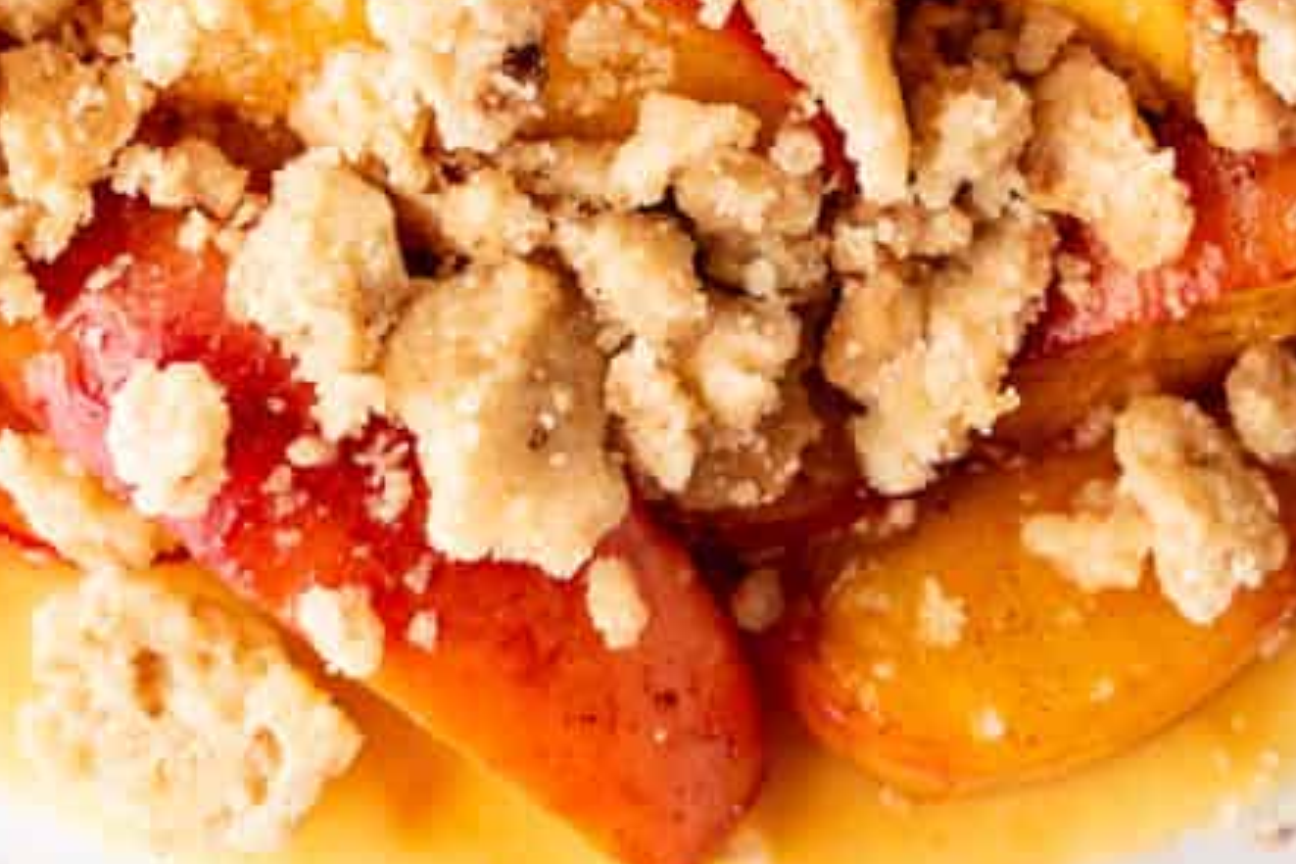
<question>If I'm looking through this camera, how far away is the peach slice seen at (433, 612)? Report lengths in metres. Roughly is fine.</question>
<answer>0.52 metres</answer>
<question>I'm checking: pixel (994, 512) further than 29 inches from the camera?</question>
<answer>No</answer>
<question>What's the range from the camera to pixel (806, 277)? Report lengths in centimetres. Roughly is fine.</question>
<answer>53 centimetres</answer>
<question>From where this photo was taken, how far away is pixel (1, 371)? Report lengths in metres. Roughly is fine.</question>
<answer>0.53 metres</answer>
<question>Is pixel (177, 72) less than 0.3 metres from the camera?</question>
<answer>No</answer>
